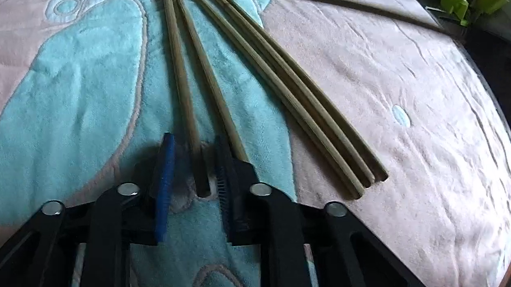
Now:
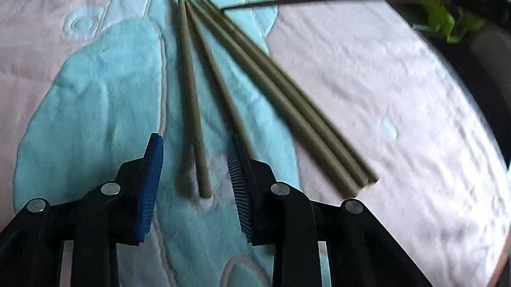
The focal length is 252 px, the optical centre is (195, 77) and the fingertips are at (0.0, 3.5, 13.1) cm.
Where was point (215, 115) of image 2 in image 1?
[197, 98]
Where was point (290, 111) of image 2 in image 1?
[285, 94]
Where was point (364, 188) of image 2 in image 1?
[372, 185]
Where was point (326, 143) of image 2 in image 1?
[326, 132]
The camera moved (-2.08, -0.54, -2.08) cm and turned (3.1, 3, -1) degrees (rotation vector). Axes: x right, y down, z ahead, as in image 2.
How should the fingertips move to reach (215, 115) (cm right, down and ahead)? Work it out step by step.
In image 1: (197, 98)
Lens distortion: small
Corrected for the turn = (197, 98) rotated by (-3.1, -3, 1) degrees = (183, 112)
Parallax in x = 183 - 215 = -32 px
Pixels from centre = 183 - 195 = -12 px
Depth = (focal length * move right - pixels from centre * move ahead) / parallax = (252 * (-2.08) - (-12) * (-2.08)) / (-32) = (-524.16 - 24.96) / (-32) = -549.12 / (-32) = 17.2 cm
Right of the camera = (x - centre x) * depth / focal length = (215 - 195) * 17.2 / 252 = 1.4 cm
Down from the camera = (y - centre y) * depth / focal length = (115 - 77) * 17.2 / 252 = 2.6 cm
Offset = (right, down, depth) - fingertips = (1.4, 2.6, 17.2) - (0.0, 3.5, 13.1) = (1.4, -0.9, 4.1) cm
Would closing now pinch that exact spot? no
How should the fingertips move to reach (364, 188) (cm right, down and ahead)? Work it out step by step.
In image 1: (372, 185)
Lens distortion: too large to triangulate
Depth: about 13.6 cm
Right of the camera: about 12.0 cm
Down from the camera: about 7.9 cm
Offset = (right, down, depth) - fingertips = (12.0, 7.9, 13.6) - (0.0, 3.5, 13.1) = (12.0, 4.4, 0.5) cm
Would closing now pinch that exact spot? no
